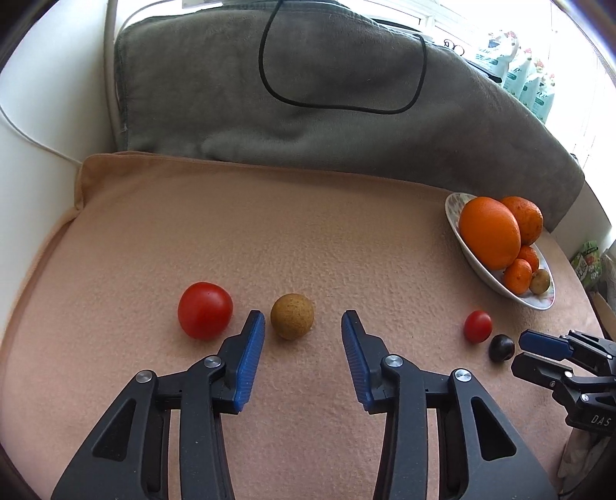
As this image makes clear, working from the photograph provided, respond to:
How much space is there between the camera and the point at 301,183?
240 mm

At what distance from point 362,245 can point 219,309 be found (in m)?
0.13

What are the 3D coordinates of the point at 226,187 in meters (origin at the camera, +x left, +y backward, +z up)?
(0.077, -0.221, 0.068)

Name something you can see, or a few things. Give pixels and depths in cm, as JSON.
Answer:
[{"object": "tomato", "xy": [205, 315], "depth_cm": 11.4}, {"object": "peach blanket", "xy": [308, 239], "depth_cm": 18.9}, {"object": "longan", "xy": [292, 315], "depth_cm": 12.2}]

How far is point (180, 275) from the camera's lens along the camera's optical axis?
5.85 inches

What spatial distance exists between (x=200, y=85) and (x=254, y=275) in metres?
0.20

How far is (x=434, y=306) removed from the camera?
160 millimetres

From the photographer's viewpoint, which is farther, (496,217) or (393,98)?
(393,98)

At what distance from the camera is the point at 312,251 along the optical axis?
0.591ft

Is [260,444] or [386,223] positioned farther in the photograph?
[386,223]

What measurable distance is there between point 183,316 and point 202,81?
8.83 inches

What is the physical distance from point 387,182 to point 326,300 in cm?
17.4

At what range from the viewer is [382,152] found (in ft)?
0.72

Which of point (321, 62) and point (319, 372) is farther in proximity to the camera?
point (321, 62)

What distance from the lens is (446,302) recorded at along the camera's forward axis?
6.44 inches

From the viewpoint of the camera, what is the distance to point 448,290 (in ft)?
0.57

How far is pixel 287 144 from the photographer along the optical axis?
0.22m

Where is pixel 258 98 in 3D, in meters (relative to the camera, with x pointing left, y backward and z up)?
(0.044, -0.192, 0.154)
